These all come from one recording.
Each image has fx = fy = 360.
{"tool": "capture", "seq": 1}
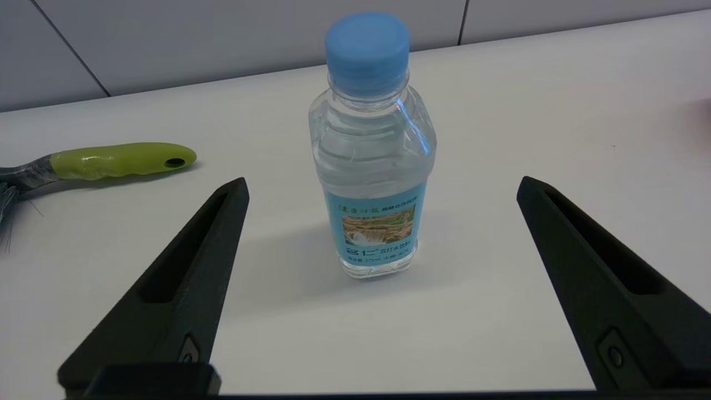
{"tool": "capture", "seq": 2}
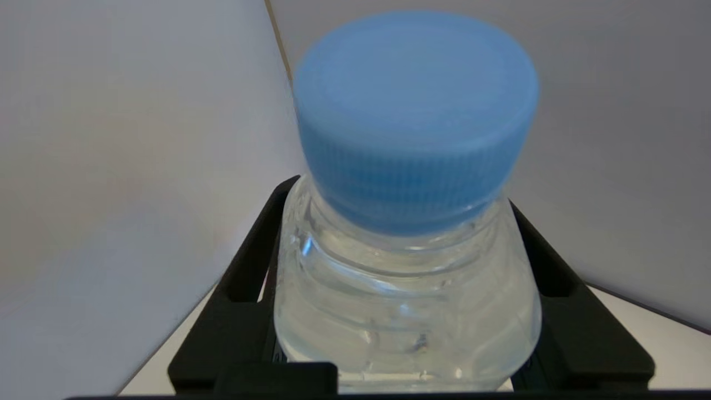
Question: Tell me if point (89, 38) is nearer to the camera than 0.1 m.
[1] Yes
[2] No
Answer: 2

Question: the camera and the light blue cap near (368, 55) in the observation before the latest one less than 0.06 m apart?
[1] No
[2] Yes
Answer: 1

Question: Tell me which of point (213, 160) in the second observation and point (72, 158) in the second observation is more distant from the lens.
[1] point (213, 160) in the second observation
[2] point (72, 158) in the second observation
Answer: 1

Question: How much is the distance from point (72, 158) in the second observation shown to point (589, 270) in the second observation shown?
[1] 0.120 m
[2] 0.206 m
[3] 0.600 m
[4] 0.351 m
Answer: 4

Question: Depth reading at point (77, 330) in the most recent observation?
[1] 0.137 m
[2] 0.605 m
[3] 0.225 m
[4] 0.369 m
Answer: 3

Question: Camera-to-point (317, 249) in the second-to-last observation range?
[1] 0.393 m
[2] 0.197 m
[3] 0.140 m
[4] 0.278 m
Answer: 4

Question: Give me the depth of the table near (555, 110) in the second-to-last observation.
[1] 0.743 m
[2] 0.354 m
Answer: 2

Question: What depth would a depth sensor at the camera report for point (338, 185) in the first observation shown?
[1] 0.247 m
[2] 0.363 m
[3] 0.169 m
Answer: 3

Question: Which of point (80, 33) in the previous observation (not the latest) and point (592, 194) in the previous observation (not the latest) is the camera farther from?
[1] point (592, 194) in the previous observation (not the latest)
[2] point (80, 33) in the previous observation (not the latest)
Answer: 2

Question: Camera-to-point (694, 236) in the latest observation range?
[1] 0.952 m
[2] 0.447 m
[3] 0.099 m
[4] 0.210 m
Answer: 4

